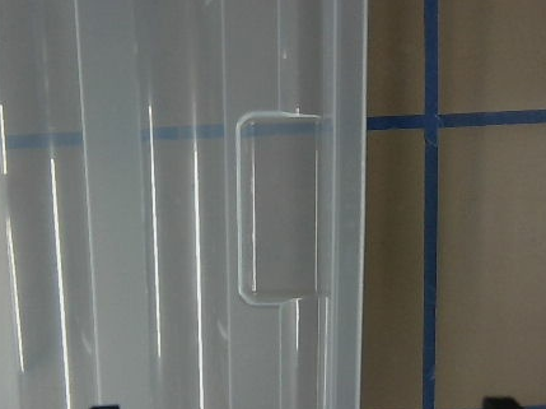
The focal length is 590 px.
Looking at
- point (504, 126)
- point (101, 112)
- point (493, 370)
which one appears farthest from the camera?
point (493, 370)

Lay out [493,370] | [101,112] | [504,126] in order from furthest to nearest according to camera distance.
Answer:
[493,370]
[504,126]
[101,112]

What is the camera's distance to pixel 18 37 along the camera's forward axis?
0.40 m

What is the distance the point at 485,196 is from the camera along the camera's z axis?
1.501ft

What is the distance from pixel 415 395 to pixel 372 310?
82 mm

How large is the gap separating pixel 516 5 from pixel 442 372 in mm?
286

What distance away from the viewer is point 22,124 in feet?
1.34

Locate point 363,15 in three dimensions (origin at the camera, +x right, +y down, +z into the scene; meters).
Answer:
(0.038, -0.079, 0.250)

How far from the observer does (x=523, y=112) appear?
0.45 m

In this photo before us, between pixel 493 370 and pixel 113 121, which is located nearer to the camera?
pixel 113 121

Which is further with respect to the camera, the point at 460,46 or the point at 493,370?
the point at 493,370

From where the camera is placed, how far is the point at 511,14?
1.427 ft

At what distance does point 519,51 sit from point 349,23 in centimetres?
24.0

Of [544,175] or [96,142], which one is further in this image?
[544,175]

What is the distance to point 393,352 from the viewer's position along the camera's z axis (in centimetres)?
47.6

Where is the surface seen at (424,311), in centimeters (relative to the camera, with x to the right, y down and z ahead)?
(11.9, 8.4, 47.1)

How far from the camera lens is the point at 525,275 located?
47.0 centimetres

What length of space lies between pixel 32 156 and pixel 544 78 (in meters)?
0.38

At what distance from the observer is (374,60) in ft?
1.43

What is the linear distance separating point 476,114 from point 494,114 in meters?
0.01

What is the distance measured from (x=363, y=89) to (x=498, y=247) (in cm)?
26.2

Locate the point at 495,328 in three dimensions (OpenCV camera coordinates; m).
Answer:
(0.177, 0.098, 0.477)

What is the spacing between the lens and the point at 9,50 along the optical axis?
0.40 metres
